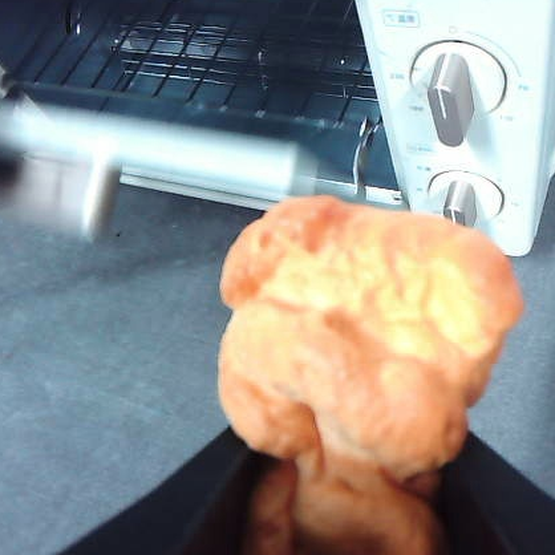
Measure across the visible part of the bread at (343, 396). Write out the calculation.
Real size ≈ 4.0 cm
Opposite edges: (221, 396), (479, 396)
Apparent size = 479 − 221 = 258 px
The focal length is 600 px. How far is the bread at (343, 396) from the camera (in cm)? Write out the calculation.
Distance from the camera = focal length × real size ÷ apparent size = 600 × 4.0 ÷ 258 = 9.3 cm
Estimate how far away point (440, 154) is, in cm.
27.2
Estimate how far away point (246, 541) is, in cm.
9.9
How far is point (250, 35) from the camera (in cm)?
47.4
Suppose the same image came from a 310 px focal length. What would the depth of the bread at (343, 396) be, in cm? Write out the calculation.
Distance from the camera = focal length × real size ÷ apparent size = 310 × 4.0 ÷ 258 = 4.8 cm
